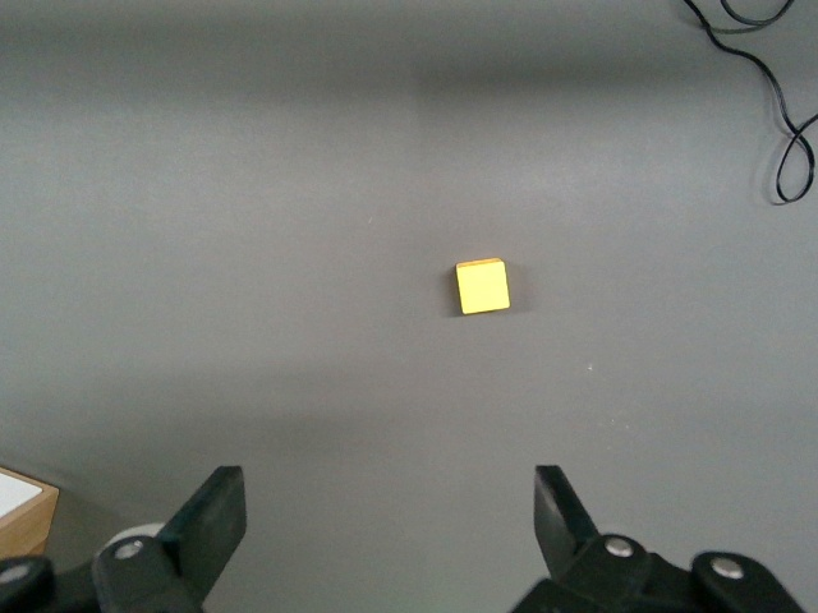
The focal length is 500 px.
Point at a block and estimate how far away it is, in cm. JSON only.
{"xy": [483, 287], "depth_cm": 52.4}
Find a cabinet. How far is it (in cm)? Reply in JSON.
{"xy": [24, 505], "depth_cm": 60.6}
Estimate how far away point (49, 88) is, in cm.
56.6
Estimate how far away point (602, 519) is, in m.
0.612
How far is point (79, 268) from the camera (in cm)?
60.0
